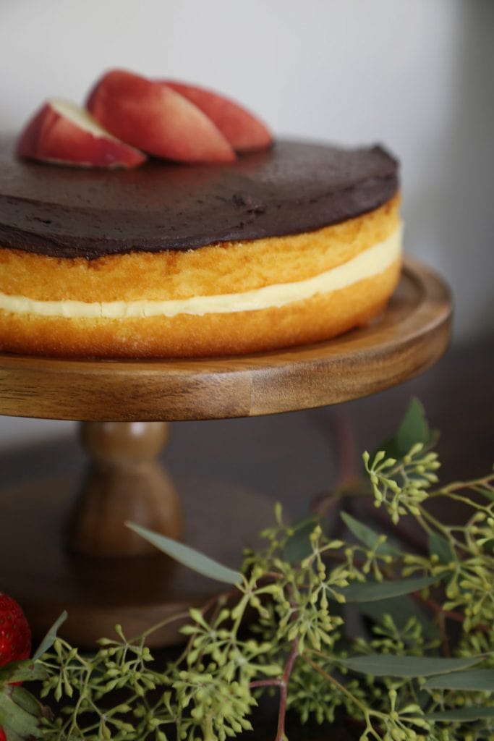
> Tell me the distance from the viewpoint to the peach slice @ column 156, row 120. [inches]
22.6
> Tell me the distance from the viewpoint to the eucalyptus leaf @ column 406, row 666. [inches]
19.1
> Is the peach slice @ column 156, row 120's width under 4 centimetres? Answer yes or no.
Yes
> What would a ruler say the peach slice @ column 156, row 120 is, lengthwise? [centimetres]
6.6
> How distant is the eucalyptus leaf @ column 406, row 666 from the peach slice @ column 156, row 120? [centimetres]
24.5
